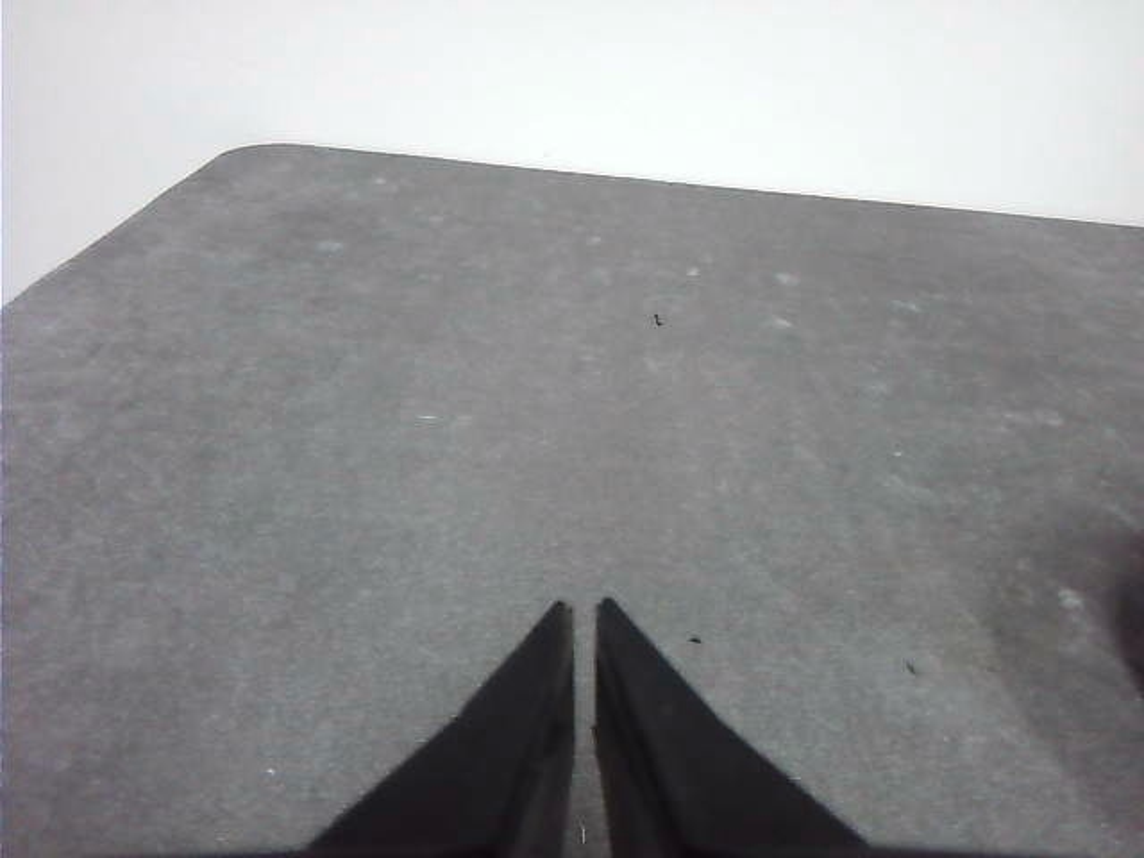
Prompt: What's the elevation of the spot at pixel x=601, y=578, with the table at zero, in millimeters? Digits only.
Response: 0

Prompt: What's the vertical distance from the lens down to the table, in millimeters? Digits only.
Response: 206

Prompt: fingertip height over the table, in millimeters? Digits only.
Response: 114

